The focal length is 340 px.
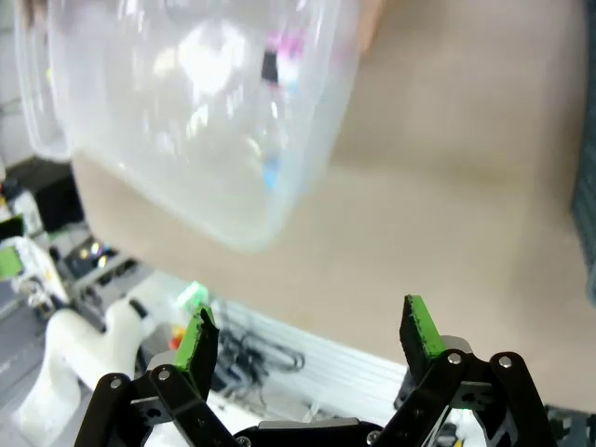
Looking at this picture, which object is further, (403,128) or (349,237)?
(349,237)

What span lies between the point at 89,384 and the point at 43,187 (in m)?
1.219

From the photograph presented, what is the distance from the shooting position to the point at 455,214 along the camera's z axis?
0.315 metres

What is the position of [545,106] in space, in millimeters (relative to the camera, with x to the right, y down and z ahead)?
(217, -108, 225)

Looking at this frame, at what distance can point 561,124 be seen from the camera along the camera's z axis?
223 millimetres

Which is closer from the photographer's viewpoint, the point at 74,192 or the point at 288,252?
the point at 288,252

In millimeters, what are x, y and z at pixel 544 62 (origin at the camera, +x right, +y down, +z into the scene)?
(211, -143, 208)

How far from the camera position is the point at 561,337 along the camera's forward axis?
0.999 feet

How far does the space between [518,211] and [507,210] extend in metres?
0.012

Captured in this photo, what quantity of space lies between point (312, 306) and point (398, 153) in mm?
257

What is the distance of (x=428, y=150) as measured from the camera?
0.300 metres

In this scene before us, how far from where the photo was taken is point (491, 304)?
337 millimetres

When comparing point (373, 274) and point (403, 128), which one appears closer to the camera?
point (403, 128)

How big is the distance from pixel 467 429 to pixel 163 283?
0.738m

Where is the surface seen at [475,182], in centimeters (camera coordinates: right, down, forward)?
(17.0, -4.5, 29.1)

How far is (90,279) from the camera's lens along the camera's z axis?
1.742m

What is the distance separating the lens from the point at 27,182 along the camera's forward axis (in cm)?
139.2

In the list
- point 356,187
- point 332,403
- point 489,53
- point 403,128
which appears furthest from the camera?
point 332,403

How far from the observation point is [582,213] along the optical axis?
0.212 metres

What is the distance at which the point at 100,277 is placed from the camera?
1.811 m

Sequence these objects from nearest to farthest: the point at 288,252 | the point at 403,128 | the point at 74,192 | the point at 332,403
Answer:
the point at 403,128
the point at 288,252
the point at 332,403
the point at 74,192

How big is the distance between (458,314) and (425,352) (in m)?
0.310

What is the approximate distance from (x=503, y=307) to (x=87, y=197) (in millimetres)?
834
